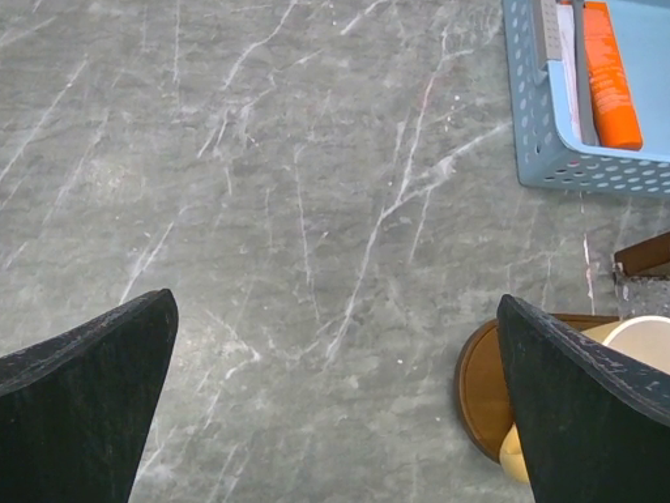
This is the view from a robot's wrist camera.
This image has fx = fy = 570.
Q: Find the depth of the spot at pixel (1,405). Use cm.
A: 8.0 cm.
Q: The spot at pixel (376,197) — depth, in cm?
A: 40.3 cm.
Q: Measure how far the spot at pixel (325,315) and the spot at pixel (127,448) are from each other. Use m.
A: 0.255 m.
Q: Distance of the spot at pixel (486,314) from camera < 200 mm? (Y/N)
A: N.
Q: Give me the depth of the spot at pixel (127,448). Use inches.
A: 4.8 in.
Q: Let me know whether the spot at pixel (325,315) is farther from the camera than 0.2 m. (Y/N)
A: Y.
